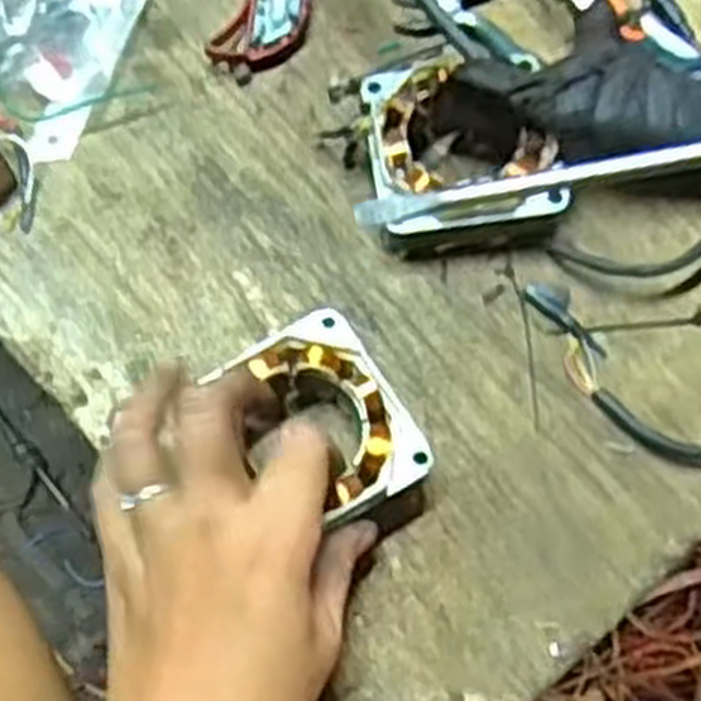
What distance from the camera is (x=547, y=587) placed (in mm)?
448

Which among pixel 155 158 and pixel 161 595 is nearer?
pixel 161 595

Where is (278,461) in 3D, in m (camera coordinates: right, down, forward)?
(-0.025, 0.038, 0.391)

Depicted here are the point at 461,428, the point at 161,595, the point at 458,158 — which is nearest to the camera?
the point at 161,595

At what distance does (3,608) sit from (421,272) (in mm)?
218

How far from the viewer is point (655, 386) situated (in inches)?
18.91

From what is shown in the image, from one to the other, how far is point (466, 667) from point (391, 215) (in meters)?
0.18

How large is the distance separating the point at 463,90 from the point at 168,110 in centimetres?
13.1

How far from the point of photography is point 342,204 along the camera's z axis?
1.633ft

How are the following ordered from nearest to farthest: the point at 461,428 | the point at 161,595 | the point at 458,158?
the point at 161,595 → the point at 461,428 → the point at 458,158

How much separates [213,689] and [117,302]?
0.18 meters

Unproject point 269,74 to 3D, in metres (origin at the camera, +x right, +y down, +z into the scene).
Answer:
(-0.037, -0.123, 0.521)

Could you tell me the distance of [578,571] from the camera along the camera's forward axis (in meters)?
0.45

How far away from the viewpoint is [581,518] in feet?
1.51

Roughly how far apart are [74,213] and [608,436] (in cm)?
24.1

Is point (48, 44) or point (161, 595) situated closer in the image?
point (161, 595)

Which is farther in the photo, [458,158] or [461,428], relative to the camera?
[458,158]

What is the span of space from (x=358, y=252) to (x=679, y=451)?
0.498ft

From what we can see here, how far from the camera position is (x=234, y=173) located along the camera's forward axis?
500mm

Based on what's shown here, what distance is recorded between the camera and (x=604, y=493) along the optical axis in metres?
0.46

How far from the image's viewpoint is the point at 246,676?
0.36m

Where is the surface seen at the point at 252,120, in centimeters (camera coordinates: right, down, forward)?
(-4.4, -10.0, 51.0)

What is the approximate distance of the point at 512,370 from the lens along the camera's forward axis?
480mm
